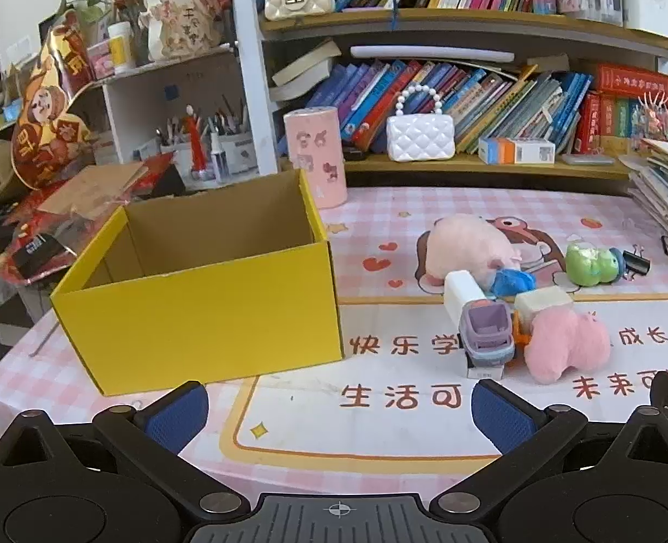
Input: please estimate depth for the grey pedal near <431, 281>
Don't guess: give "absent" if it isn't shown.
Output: absent
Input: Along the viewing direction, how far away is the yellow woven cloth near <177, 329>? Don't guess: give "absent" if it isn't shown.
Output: absent
Input: Along the viewing direction, how far away is the surface at <552, 493>?
Output: 5.6 cm.
Input: What's the camera's distance to the surface at <276, 181>?
Output: 48.2 cm.
Input: depth check: the open yellow cardboard box near <209, 315> vs the surface at <384, 31>, which is farther
Don't guess: give "absent" if it isn't shown.
Output: The surface at <384, 31>.
